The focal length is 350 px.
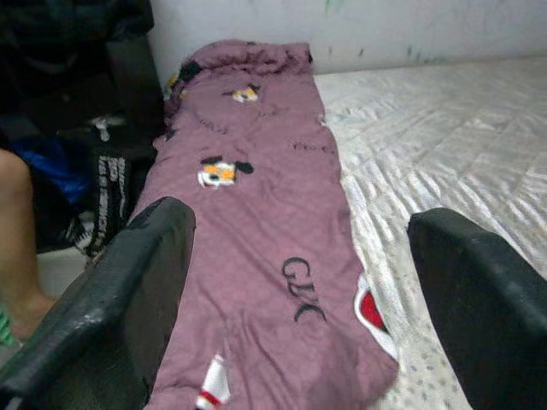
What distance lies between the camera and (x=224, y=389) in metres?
0.358

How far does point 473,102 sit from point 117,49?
1063 mm

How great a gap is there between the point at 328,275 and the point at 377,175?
0.343m

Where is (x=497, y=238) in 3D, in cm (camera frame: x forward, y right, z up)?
(7.5, 4.8, -0.8)

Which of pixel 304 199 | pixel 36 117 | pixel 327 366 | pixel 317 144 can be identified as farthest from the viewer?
pixel 36 117

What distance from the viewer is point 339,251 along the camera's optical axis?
53.9 centimetres

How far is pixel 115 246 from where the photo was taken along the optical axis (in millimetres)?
70

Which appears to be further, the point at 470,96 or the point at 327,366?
the point at 470,96

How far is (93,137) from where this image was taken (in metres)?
1.128

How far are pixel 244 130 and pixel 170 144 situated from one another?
0.199 m

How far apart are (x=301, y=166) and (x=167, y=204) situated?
689mm

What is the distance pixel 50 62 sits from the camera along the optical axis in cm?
93.1

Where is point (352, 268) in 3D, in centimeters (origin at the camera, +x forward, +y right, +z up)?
(51.1, 11.4, -9.5)

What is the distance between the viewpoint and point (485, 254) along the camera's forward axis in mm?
71

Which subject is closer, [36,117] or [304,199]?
[304,199]

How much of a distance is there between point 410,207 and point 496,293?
0.643 metres

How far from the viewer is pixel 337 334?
390mm

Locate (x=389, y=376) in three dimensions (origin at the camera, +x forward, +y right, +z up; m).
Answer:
(0.406, 0.133, -0.201)

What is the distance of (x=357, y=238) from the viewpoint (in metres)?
0.614

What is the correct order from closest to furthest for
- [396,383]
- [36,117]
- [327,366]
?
[327,366], [396,383], [36,117]

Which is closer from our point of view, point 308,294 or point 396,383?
point 396,383

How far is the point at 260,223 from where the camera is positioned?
0.624m

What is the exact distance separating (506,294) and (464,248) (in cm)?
1.5
